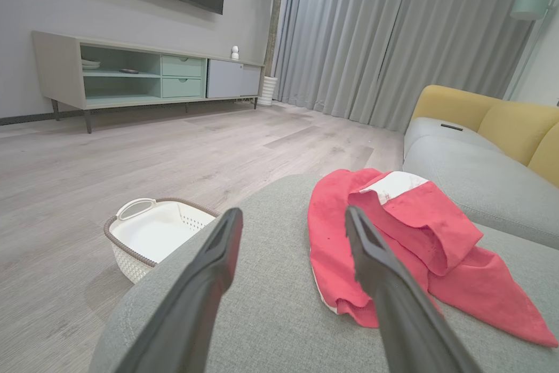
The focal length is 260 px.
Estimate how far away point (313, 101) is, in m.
3.958
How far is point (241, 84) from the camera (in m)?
2.699
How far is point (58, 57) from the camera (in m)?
1.342
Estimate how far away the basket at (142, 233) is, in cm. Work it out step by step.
Real size ≈ 25.5 cm
Edge pixels: (115, 256), (184, 199)
Size in pixels = √((184 − 115)² + (256 − 199)²) = 89 px
Distance from the camera = focal length × real size / size in pixels = 260 × 25.5 / 89 = 74.5 cm
